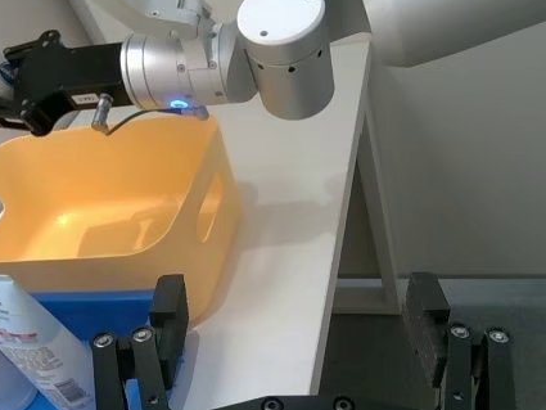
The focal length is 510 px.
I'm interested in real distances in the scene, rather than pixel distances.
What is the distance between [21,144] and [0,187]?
51mm

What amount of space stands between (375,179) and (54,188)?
0.622 meters

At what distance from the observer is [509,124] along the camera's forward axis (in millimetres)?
892

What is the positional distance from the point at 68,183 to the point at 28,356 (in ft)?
0.881

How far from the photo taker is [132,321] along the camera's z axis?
0.451 meters

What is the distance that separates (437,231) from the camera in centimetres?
110.4

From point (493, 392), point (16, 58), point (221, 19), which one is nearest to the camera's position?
point (493, 392)

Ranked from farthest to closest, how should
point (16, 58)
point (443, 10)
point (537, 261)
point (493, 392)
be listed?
point (537, 261) > point (16, 58) > point (443, 10) > point (493, 392)

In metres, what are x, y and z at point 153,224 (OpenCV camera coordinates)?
(-0.134, 0.022, 0.569)

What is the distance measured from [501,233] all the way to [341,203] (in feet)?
2.149

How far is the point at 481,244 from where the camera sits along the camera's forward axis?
1.110 meters

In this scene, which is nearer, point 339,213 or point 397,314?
point 339,213

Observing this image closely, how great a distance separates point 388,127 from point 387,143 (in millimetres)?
35

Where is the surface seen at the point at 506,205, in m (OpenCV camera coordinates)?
(0.476, 0.000, 1.019)

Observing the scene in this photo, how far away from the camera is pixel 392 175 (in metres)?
1.017

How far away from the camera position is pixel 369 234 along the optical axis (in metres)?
1.162

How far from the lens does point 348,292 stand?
1336 millimetres

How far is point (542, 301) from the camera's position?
1.258 meters

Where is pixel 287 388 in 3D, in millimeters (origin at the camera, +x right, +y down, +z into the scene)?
(12, 154, 414)

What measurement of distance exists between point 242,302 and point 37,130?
0.786ft

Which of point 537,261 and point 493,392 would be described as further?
point 537,261

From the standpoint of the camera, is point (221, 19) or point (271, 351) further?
point (221, 19)

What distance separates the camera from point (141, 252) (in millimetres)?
392
